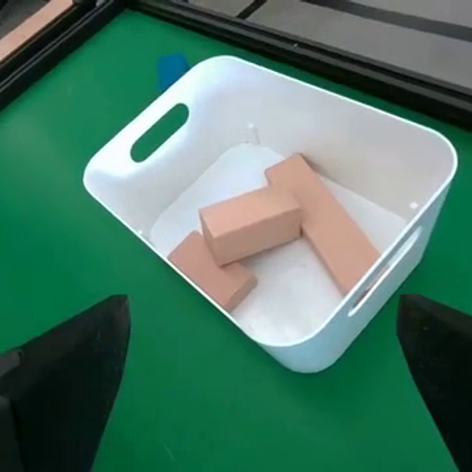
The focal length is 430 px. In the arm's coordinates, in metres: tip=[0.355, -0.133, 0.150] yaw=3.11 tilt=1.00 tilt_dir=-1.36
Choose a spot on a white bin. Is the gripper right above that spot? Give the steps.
White bin: pixel (264, 117)
Spot straight below the gripper: (336, 422)
Gap right in the image ≈ -0.019 m
Gap up in the image ≈ 0.209 m
Image right, in the arm's axes = (cos(yaw), sin(yaw)) = (cos(3.11), sin(3.11)) = (-1.000, 0.032)
Image up, in the arm's axes = (-sin(yaw), cos(yaw)) = (-0.032, -1.000)
Move = gap right × image right + gap up × image up = -0.019 × (-1.000, 0.032) + 0.209 × (-0.032, -1.000) = (0.012, -0.210) m
Target = tip + move = (0.355, -0.133) + (0.012, -0.210) = (0.367, -0.343) m
Distance to move = √(0.012² + (-0.210)²) = 0.210 m
Lined up (within 0.02 m)? 0.210 ≥ 0.02, so no
